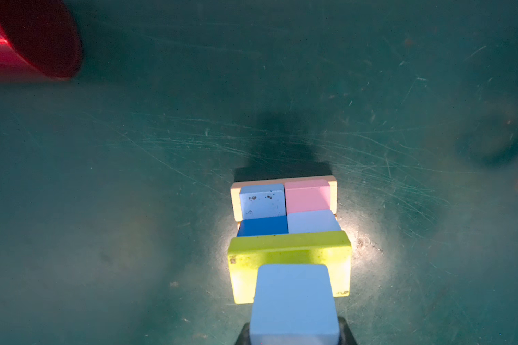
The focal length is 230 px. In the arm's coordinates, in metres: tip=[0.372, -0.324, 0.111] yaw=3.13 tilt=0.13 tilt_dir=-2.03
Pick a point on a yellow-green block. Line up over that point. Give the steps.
Yellow-green block: pixel (325, 247)
Where the gripper would land: (288, 332)
Gap right in the picture ≈ 0.020 m
Gap up in the picture ≈ 0.019 m
Picture right, in the arm's axes = (cos(yaw), sin(yaw)) = (cos(3.13), sin(3.13)) = (-1.000, 0.012)
Picture up, in the arm's axes = (-sin(yaw), cos(yaw)) = (-0.012, -1.000)
Move = gap right × picture right + gap up × picture up = 0.020 × (-1.000, 0.012) + 0.019 × (-0.012, -1.000) = (-0.020, -0.019) m
New position = tip + move = (0.372, -0.324) + (-0.020, -0.019) = (0.352, -0.343) m
Distance to move = √((-0.020)² + (-0.019)²) = 0.028 m
Already lined up (within 0.02 m)? 0.028 ≥ 0.02, so no
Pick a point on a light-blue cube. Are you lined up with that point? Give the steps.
Light-blue cube: pixel (293, 326)
Where the gripper would land: (288, 332)
Gap right in the picture ≈ 0.002 m
Gap up in the picture ≈ 0.014 m
Picture right, in the arm's axes = (cos(yaw), sin(yaw)) = (cos(3.13), sin(3.13)) = (-1.000, 0.012)
Picture up, in the arm's axes = (-sin(yaw), cos(yaw)) = (-0.012, -1.000)
Move = gap right × picture right + gap up × picture up = 0.002 × (-1.000, 0.012) + 0.014 × (-0.012, -1.000) = (-0.002, -0.014) m
New position = tip + move = (0.372, -0.324) + (-0.002, -0.014) = (0.370, -0.338) m
Distance to move = √((-0.002)² + (-0.014)²) = 0.014 m
Lined up (within 0.02 m)? 0.014 < 0.02, so yes
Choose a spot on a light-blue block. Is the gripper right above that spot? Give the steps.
Light-blue block: pixel (261, 199)
Where the gripper would land: (288, 332)
Gap right in the picture ≈ -0.012 m
Gap up in the picture ≈ 0.028 m
Picture right, in the arm's axes = (cos(yaw), sin(yaw)) = (cos(3.13), sin(3.13)) = (-1.000, 0.012)
Picture up, in the arm's axes = (-sin(yaw), cos(yaw)) = (-0.012, -1.000)
Move = gap right × picture right + gap up × picture up = -0.012 × (-1.000, 0.012) + 0.028 × (-0.012, -1.000) = (0.012, -0.028) m
New position = tip + move = (0.372, -0.324) + (0.012, -0.028) = (0.384, -0.352) m
Distance to move = √(0.012² + (-0.028)²) = 0.030 m
Lined up (within 0.02 m)? 0.030 ≥ 0.02, so no
